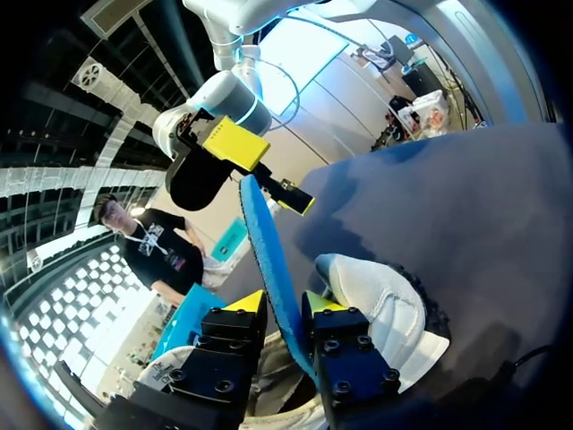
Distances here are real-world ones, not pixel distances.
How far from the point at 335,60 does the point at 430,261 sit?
2744 mm

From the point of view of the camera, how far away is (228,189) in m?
2.109

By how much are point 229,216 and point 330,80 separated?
2.149 meters

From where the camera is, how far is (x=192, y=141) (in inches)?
5.72

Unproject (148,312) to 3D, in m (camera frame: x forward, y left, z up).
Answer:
(4.860, 4.905, -3.319)

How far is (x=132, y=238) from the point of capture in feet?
2.853

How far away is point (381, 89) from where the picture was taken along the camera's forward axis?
6.420 feet

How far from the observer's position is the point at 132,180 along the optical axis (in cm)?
460.3

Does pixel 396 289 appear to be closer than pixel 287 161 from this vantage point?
Yes

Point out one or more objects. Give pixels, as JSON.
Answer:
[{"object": "blue-edged black foam insole", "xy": [266, 240]}]

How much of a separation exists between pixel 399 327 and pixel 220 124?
0.164 m

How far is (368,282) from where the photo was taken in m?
0.089

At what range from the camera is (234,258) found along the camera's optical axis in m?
1.605

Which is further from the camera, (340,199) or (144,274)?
(144,274)

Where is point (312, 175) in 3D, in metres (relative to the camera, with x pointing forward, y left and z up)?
(0.816, -0.123, 0.196)

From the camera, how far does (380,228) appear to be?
9.95 inches

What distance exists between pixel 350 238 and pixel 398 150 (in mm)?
225

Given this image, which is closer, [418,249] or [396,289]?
[396,289]
